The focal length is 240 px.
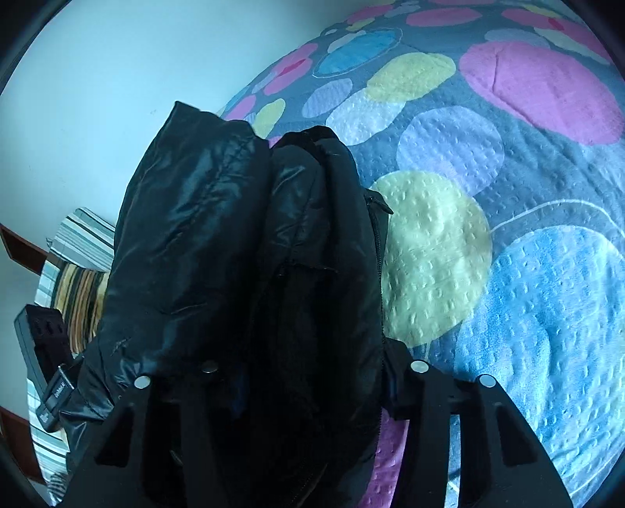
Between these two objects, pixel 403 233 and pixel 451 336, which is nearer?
pixel 451 336

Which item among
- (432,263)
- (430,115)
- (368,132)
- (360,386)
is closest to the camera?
(360,386)

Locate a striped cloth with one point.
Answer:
(78, 274)

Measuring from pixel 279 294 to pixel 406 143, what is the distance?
5.16 inches

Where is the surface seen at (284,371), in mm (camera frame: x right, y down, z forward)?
(-13, 43, 88)

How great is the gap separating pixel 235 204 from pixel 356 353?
0.247 ft

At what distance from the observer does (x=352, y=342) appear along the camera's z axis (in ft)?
0.270

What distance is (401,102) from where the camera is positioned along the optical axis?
159 millimetres

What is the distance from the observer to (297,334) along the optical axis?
9.0 cm

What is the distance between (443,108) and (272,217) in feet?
0.487

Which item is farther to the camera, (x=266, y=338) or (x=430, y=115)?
(x=430, y=115)

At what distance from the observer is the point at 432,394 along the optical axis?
0.198ft

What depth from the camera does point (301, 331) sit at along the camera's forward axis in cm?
9.0

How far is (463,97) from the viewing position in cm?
12.2

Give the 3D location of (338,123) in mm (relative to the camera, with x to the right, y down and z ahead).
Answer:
(21, -131, 201)

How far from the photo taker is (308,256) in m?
0.094

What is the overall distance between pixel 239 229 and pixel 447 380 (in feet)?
0.325

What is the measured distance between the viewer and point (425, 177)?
125 millimetres

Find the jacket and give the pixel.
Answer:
(195, 242)
